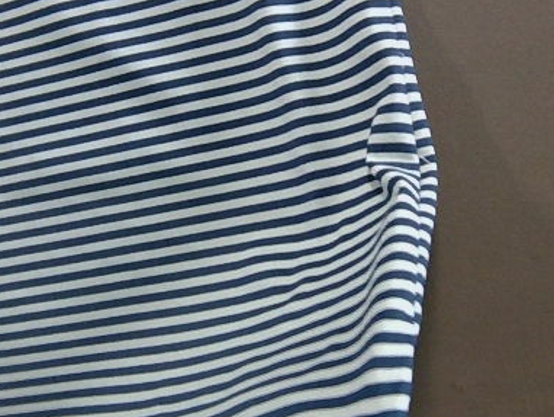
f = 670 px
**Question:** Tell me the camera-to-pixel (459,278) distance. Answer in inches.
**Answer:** 9.1 inches

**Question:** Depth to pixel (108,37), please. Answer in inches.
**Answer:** 10.0 inches

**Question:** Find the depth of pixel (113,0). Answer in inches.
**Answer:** 10.1 inches

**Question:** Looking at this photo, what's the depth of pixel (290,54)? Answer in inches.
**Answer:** 9.4 inches

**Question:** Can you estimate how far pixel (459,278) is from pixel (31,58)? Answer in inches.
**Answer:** 7.1 inches

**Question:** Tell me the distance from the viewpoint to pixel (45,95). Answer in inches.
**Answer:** 10.3 inches

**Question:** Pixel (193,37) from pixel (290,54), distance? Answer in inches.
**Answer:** 1.5 inches

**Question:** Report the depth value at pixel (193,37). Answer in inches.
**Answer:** 9.8 inches

